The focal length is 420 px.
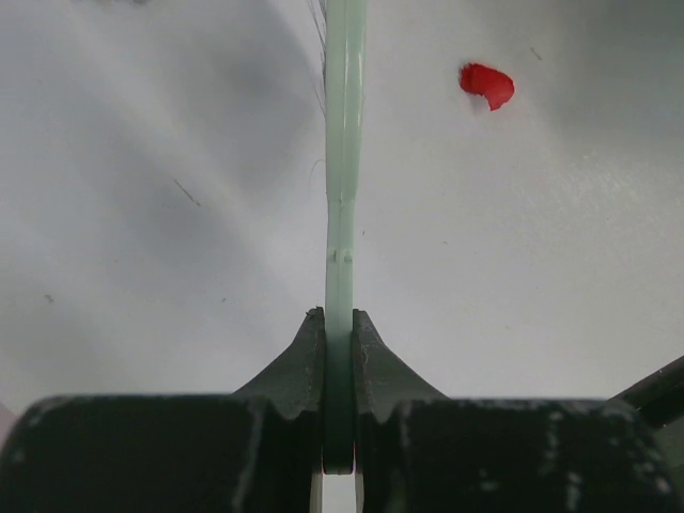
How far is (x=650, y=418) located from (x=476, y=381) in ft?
0.447

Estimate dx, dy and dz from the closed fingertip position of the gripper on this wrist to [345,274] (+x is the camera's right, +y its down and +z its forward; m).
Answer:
(0.002, -0.014, -0.029)

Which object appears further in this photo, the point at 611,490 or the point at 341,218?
the point at 341,218

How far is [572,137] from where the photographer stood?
0.261 m

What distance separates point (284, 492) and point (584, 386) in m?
0.326

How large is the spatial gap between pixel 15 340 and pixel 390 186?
1.025 feet

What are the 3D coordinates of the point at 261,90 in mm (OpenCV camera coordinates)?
(-54, -108, 262)

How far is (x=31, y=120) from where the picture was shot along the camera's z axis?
27.4 centimetres

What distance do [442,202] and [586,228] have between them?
9.8 cm

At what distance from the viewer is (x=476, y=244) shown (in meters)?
0.282

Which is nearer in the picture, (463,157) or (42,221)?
(463,157)

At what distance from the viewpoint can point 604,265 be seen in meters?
0.282

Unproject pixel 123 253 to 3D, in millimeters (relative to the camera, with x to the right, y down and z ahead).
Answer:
(-160, -5, 297)

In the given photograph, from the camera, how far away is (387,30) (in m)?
0.249

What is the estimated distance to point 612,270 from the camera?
0.283 m

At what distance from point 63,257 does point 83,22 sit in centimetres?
15.8

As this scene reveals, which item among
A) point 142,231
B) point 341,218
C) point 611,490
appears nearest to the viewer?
point 611,490

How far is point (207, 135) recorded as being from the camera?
0.891ft

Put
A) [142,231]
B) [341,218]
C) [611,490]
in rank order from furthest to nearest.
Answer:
[142,231], [341,218], [611,490]

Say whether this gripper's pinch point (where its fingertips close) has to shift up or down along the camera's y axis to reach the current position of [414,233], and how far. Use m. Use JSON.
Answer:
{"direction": "up", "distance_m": 0.036}

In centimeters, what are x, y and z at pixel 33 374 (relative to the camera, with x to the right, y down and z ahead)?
(-25.0, 9.1, 32.9)

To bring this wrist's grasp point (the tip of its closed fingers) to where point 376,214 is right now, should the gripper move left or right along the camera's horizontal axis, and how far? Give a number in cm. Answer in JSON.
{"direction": "right", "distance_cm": 2.2}

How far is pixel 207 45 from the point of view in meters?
0.256

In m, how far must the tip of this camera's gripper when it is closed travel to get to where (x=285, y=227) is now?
0.147

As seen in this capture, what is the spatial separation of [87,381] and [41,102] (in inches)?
8.20

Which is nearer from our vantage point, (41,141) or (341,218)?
(341,218)

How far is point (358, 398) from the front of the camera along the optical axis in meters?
0.075
